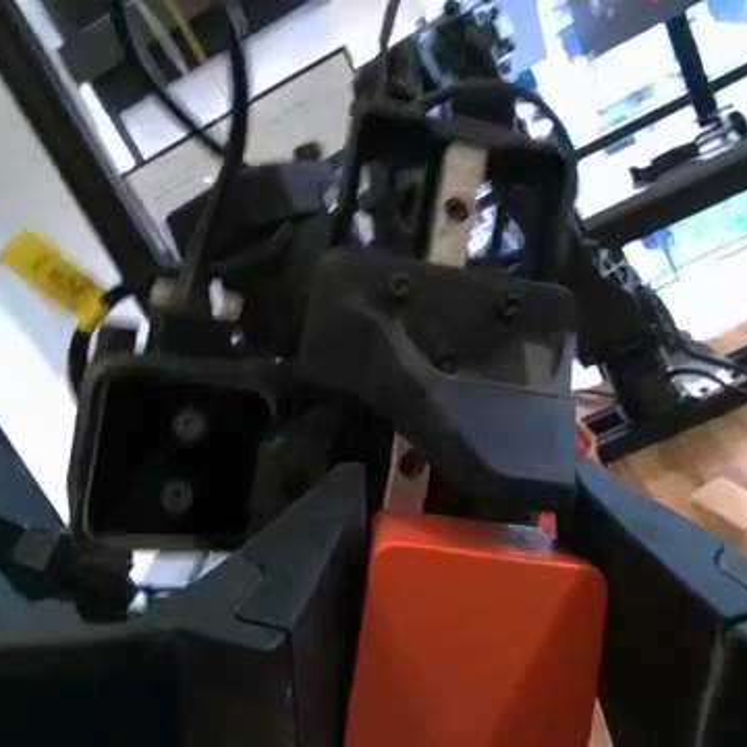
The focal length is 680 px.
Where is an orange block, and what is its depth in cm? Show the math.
Location: (482, 623)
Endpoints: (361, 627), (598, 656)
Size in the image = sqrt((598 - 361)^2 + (656 - 627)^2) = 239 px
Actual size ≈ 2.9 cm
Depth = focal length * actual size / size in the image = 680 * 2.9 / 239 = 8.3 cm
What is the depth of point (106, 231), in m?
0.559
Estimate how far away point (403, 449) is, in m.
0.150
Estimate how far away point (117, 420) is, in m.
0.164
